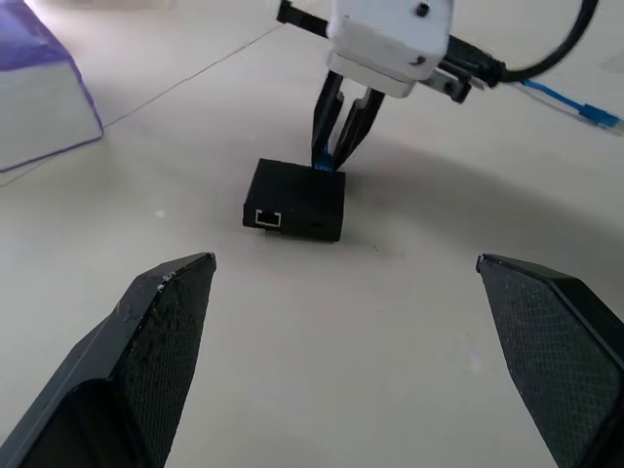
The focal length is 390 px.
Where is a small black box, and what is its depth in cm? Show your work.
Position in the image: (295, 200)
Edges: (248, 191), (342, 208)
Size in pixels = √((342 − 248)² + (208 − 191)²) = 96 px
True size ≈ 5.2 cm
Depth = focal length × true size / size in pixels = 390 × 5.2 / 96 = 21.1 cm
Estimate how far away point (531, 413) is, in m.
0.08
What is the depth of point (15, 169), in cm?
22.6
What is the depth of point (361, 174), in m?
0.24
